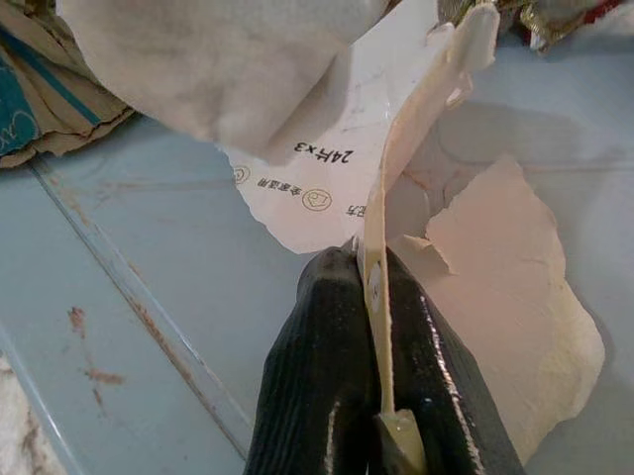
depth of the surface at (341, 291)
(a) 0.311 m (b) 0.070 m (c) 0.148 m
b

